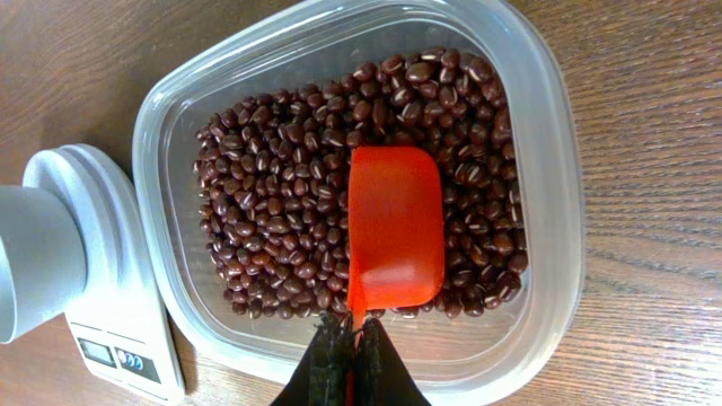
Estimate how far from the lens the point at (605, 151) is.

The depth is 5.2 inches.

Can you tell how far the point at (60, 220) is from the camera?

Roughly 10.4 inches.

Report the depth value at the point at (219, 368).

That's 10.9 inches.

Determine the distance from the point at (219, 368) to the point at (332, 184).

About 8.6 inches.

How much distance separates the camera from the point at (511, 208)?

It's roughly 4.4 inches from the lens.

